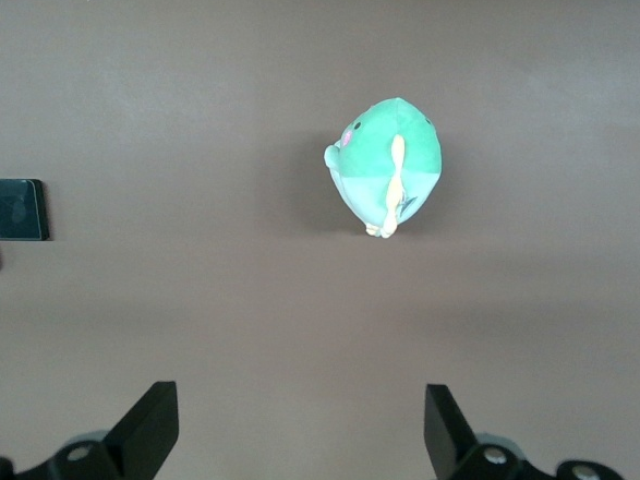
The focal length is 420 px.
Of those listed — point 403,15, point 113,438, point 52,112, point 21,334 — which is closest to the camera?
point 113,438

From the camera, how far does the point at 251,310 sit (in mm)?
615

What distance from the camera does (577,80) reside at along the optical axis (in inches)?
21.06

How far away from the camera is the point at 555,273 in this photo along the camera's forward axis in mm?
585

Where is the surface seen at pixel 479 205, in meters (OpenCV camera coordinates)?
(0.219, -0.047, 0.572)

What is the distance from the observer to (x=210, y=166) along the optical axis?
57.6cm

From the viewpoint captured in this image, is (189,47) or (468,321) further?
(468,321)

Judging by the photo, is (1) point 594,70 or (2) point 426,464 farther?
(2) point 426,464

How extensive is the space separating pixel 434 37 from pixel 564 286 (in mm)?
387

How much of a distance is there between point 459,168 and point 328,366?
1.114 ft

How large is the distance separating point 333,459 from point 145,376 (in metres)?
0.316

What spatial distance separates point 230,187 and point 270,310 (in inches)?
7.26

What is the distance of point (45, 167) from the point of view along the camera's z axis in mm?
586

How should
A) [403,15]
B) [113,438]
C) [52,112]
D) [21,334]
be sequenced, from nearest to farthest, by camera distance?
[113,438] < [403,15] < [52,112] < [21,334]

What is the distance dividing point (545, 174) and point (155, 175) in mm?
531

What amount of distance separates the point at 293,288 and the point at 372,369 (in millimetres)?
170

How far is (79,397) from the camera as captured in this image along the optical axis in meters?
0.653

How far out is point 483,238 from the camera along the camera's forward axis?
1.903ft

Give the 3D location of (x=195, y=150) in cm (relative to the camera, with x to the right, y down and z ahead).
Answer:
(-16.7, -12.1, 57.3)

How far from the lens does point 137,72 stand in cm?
55.7

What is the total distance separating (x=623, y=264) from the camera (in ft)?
1.900

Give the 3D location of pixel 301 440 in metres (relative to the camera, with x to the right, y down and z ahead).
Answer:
(-0.028, 0.311, 0.653)
